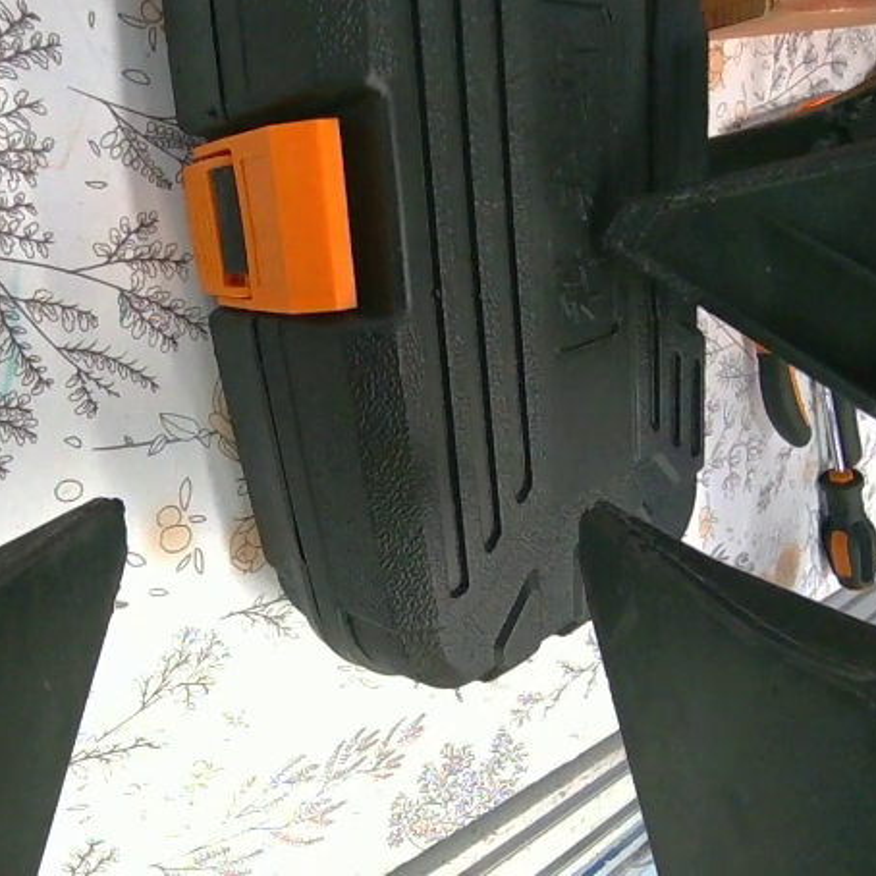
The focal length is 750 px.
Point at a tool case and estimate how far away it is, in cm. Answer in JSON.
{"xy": [498, 379], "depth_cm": 16.8}
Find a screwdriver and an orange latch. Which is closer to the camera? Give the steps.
Screwdriver: pixel (849, 537), depth ≈ 49.7 cm
Orange latch: pixel (267, 190), depth ≈ 14.7 cm
Comparison: 14.7 < 49.7
Closer: orange latch
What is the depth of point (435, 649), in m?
0.175
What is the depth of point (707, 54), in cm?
20.4
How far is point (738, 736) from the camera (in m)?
0.088
